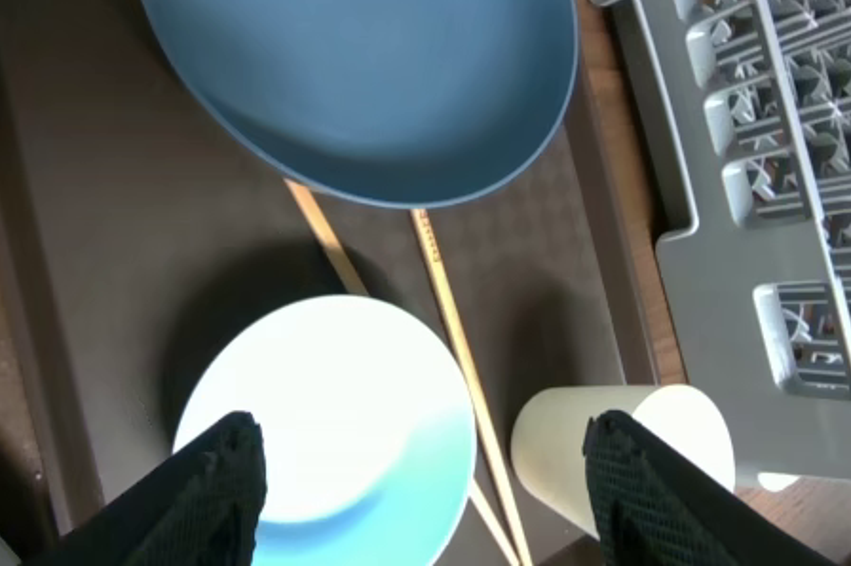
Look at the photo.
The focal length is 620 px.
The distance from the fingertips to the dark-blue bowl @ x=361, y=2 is 257 mm.
